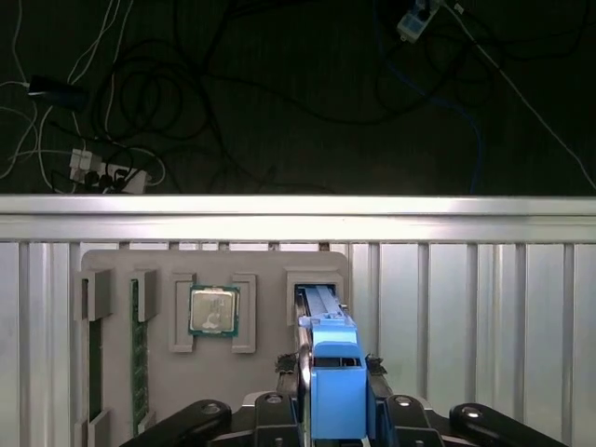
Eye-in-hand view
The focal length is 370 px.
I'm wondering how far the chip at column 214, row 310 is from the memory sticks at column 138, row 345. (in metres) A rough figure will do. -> 0.06 m
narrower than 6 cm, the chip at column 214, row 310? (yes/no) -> Yes
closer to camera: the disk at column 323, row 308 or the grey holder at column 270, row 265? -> The disk
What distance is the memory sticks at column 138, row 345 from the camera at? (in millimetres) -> 266 mm
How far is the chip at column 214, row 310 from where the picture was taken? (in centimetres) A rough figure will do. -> 27 cm
